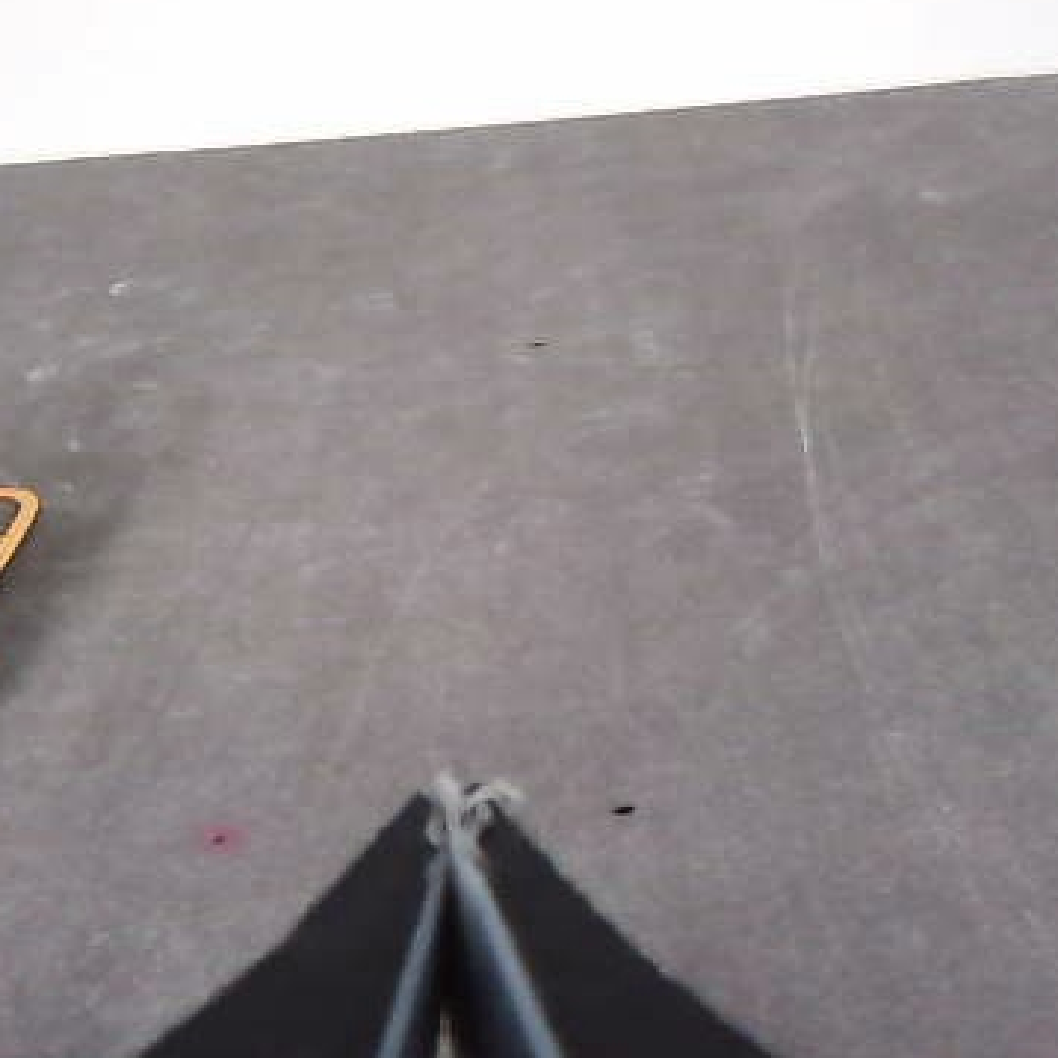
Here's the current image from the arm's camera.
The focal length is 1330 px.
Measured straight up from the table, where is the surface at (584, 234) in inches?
0.0
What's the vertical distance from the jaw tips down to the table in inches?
4.5
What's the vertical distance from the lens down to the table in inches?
8.3
